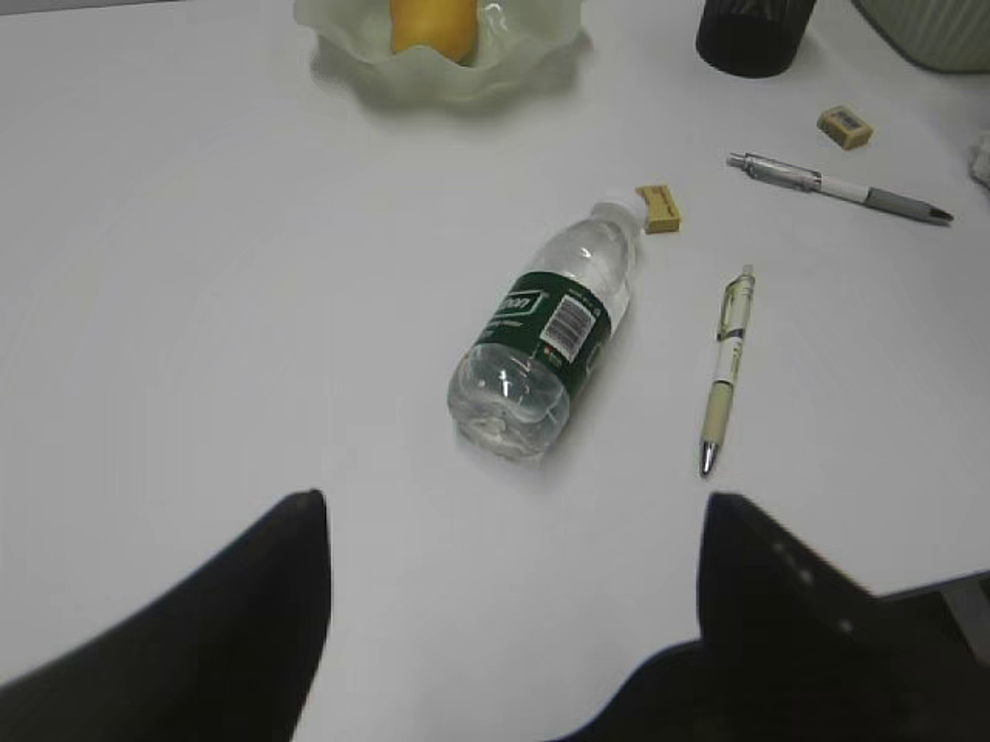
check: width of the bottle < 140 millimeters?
Yes

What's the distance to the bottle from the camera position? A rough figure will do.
About 349 millimeters

